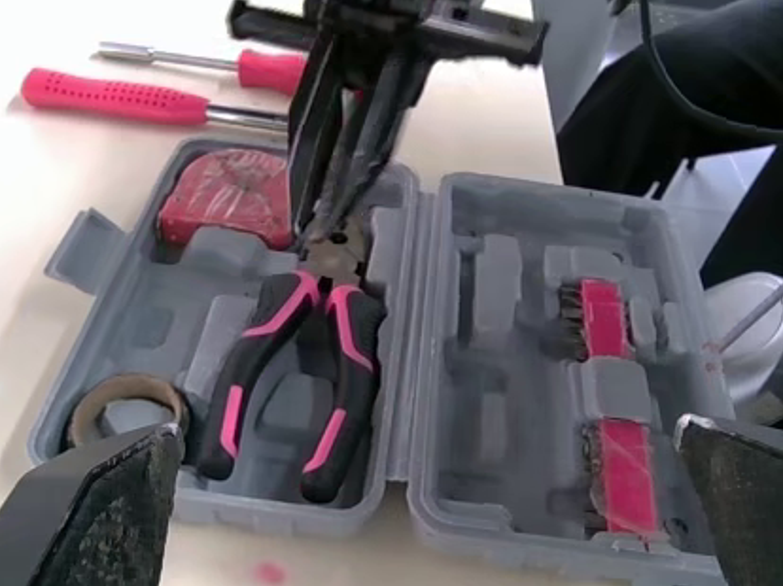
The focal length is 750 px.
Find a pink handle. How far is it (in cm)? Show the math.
Location: (46, 87)
Endpoints: (23, 85), (205, 109)
Size in pixels = √((205 - 23)² + (109 - 85)²) = 184 px
True size ≈ 10.1 cm
Depth = focal length · true size / size in pixels = 750 · 10.1 / 184 = 41.2 cm
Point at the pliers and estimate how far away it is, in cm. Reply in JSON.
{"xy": [322, 290], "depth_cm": 30.5}
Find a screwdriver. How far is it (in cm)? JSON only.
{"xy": [260, 72], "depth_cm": 42.6}
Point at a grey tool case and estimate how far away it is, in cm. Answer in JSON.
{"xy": [483, 413], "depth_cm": 27.3}
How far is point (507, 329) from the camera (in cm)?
29.7
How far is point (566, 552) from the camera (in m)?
0.228
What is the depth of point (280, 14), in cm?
26.7
